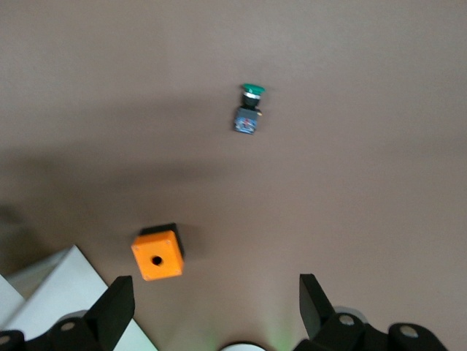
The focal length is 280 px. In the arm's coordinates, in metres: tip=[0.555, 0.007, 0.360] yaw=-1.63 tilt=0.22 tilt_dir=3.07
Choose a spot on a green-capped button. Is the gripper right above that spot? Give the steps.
Green-capped button: pixel (249, 110)
Spot straight below the gripper: (227, 142)
Error right in the image ≈ 0.038 m
Error up in the image ≈ 0.060 m
Image right, in the arm's axes = (cos(yaw), sin(yaw)) = (cos(-1.63), sin(-1.63)) = (-0.059, -0.998)
Image up, in the arm's axes = (-sin(yaw), cos(yaw)) = (0.998, -0.059)
Move = error right × image right + error up × image up = 0.038 × (-0.059, -0.998) + 0.060 × (0.998, -0.059) = (0.058, -0.041) m
Goal = tip + move = (0.555, 0.007) + (0.058, -0.041) = (0.613, -0.034) m
Length of the move = √(0.058² + (-0.041)²) = 0.071 m
Lined up (within 0.02 m)? 0.071 ≥ 0.02, so no
